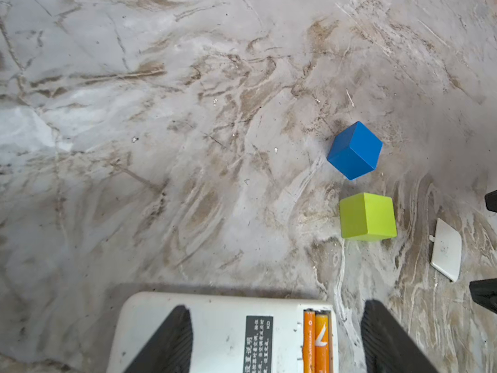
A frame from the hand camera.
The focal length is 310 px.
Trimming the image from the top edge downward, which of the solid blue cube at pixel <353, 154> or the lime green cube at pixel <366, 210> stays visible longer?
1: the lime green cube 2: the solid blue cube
1: the lime green cube
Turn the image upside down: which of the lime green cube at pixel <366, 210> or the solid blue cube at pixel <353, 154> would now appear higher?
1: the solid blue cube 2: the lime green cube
2: the lime green cube
